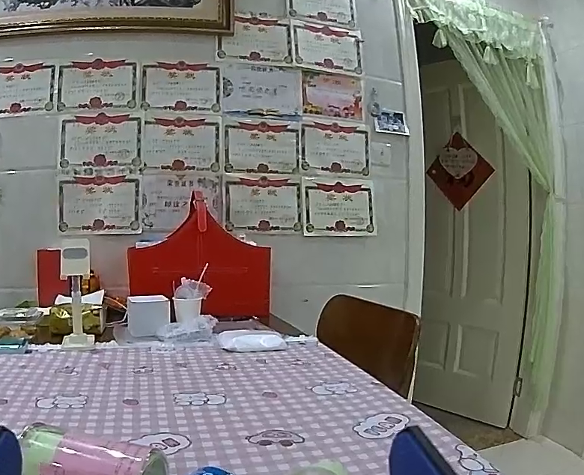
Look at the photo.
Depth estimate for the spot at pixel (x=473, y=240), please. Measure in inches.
about 93.5in
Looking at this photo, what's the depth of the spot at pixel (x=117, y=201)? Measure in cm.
about 140.8cm
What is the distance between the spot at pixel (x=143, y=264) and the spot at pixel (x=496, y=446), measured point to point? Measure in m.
about 1.906m
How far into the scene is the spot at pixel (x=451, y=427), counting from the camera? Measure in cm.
about 225.5cm
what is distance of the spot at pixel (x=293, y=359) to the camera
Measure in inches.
about 35.0in
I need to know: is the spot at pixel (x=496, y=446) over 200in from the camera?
nope
